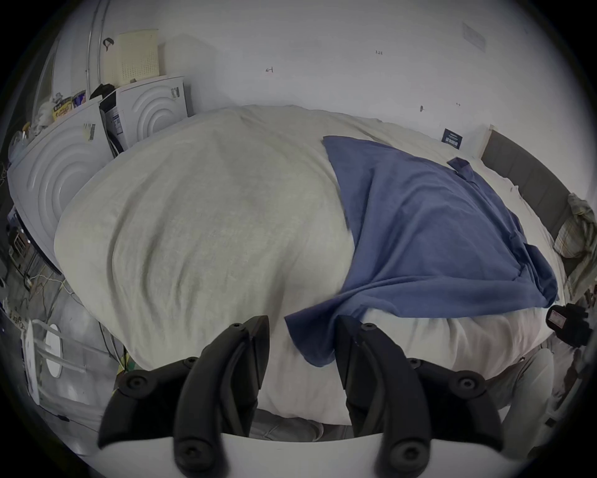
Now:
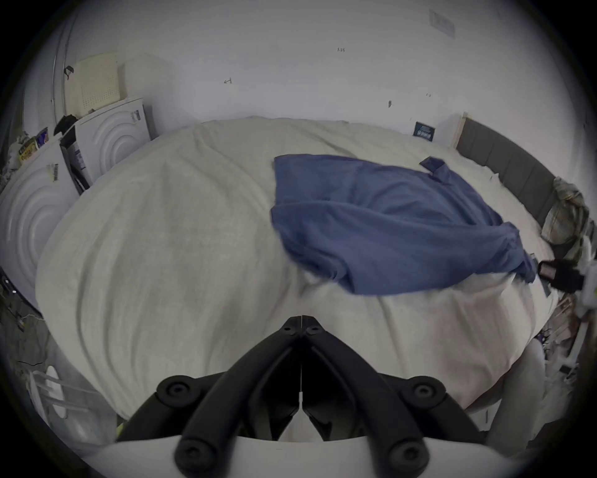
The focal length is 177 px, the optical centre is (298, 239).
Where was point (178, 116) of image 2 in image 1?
[217, 98]
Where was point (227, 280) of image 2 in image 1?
[295, 212]
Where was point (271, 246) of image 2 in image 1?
[332, 194]
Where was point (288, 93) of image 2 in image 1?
[327, 87]
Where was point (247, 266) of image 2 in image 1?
[313, 204]
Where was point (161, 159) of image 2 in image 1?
[208, 128]
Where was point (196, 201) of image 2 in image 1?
[257, 158]
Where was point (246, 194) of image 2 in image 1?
[303, 158]
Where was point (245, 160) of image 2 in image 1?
[296, 135]
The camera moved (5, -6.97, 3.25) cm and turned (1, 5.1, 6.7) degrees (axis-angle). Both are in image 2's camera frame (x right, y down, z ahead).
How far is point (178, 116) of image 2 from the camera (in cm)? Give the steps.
In image 1: (217, 98)
Lens distortion: too large to triangulate
Depth by eye ≈ 82.7 cm
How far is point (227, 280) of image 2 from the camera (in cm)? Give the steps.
In image 1: (295, 212)
Lens distortion: small
Without the rotation = (295, 212) rotated by (-1, -5.1, -6.7) degrees = (276, 216)
Parallax in y = 216 − 280 = -64 px
Pixels from centre = 216 − 239 = -23 px
Depth = (focal length × move down − pixels from centre × move ahead) ÷ parallax = (177 × (-6.97) − (-23) × 3.25) ÷ (-64) = (-1233.69 − (-74.75)) ÷ (-64) = -1158.94 ÷ (-64) = 18.1 cm
